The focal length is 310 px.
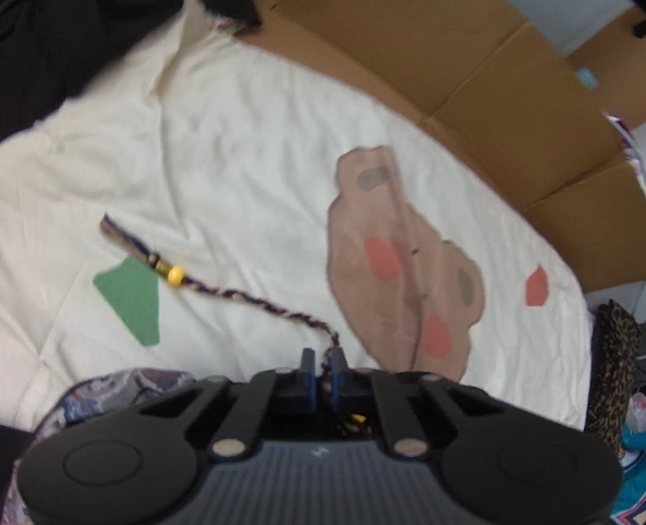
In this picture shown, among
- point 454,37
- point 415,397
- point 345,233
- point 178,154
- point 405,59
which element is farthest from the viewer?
point 405,59

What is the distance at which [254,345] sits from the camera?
0.182m

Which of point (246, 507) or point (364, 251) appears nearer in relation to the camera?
point (246, 507)

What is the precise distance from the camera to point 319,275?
8.54 inches

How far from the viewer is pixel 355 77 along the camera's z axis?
0.362 m

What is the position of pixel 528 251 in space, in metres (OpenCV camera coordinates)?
(0.290, -0.021, 0.371)

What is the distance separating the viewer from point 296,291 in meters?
0.206

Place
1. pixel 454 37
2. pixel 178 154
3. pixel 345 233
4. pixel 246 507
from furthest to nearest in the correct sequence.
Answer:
pixel 454 37 > pixel 345 233 > pixel 178 154 > pixel 246 507

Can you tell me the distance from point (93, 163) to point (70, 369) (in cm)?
13.3

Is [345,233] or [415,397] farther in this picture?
[345,233]

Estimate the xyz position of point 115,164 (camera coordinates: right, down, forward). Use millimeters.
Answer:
(-139, -69, 168)

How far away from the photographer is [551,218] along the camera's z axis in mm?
378

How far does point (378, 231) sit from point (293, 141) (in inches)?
4.05

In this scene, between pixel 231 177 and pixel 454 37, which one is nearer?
pixel 231 177

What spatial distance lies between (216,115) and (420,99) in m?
0.294

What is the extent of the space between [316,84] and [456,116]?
207mm

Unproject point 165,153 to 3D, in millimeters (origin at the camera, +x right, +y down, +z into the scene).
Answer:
(-109, -78, 188)

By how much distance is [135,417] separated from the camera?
62 millimetres

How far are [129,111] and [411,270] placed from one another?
0.258 meters

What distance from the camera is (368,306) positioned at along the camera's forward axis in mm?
225

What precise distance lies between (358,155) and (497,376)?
260mm

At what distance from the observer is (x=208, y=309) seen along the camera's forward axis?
6.95 inches

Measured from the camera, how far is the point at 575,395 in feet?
1.088
